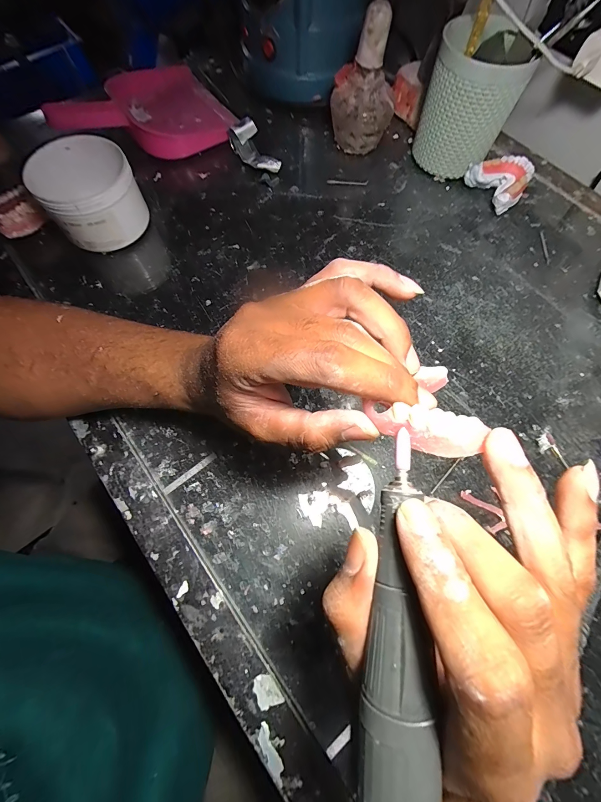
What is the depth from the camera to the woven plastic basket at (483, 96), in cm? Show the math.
Edge pixels: (506, 18), (423, 169)
Actual size across the line of sight ≈ 19.1 cm
Size in pixels = √((506 − 423)² + (169 − 18)²) = 172 px
Focal length ≈ 320 px
Distance = focal length × actual size / size in pixels = 320 × 19.1 / 172 = 35.5 cm
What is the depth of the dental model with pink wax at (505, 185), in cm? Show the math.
Edge pixels: (534, 166), (492, 207)
Actual size across the line of sight ≈ 6.8 cm
Size in pixels = √((534 − 492)² + (207 − 166)²) = 59 px
Distance = focal length × actual size / size in pixels = 320 × 6.8 / 59 = 36.9 cm
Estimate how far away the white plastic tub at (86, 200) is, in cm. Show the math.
Edge pixels: (51, 140), (134, 243)
Actual size across the line of sight ≈ 13.5 cm
Size in pixels = √((134 − 51)² + (243 − 140)²) = 132 px
Distance = focal length × actual size / size in pixels = 320 × 13.5 / 132 = 32.7 cm
